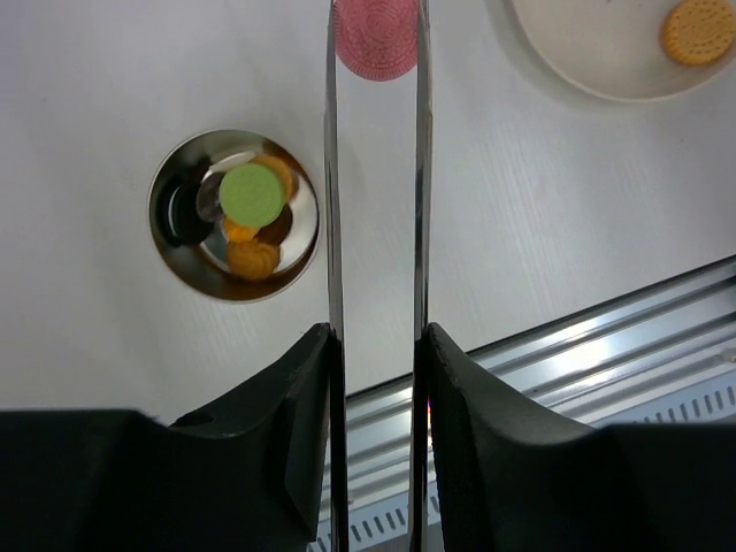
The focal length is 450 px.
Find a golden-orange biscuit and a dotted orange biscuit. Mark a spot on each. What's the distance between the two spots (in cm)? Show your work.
Golden-orange biscuit: at (254, 261), depth ~ 34.1 cm
Dotted orange biscuit: at (698, 31), depth ~ 32.3 cm
Offset in the image plane ~ 36.6 cm
Depth offset = 34.1 - 32.3 = 1.8 cm
Distance = sqrt(offset in the image plane**2 + depth offset**2) = sqrt(36.6**2 + 1.8**2) = 36.6 cm
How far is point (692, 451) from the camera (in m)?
0.031
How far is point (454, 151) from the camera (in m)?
0.352
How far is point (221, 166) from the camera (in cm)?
33.3
